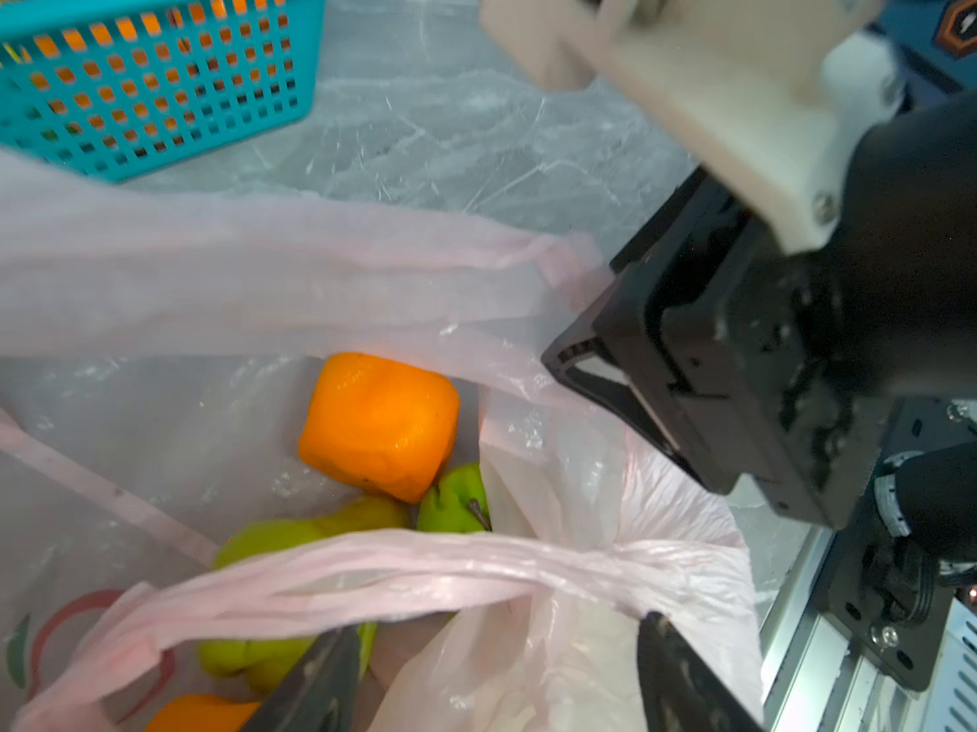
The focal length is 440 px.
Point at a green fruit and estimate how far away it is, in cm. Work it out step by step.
Pixel: (452, 507)
Edge pixels: (424, 498), (486, 498)
Size in the image = 486 - 424 = 62 px
Physical size ≈ 2.8 cm
Distance from the camera = focal length * physical size / size in the image = 440 * 2.8 / 62 = 19.9 cm
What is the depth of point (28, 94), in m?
0.202
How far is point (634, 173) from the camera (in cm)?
36.8
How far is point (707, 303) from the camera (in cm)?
8.5
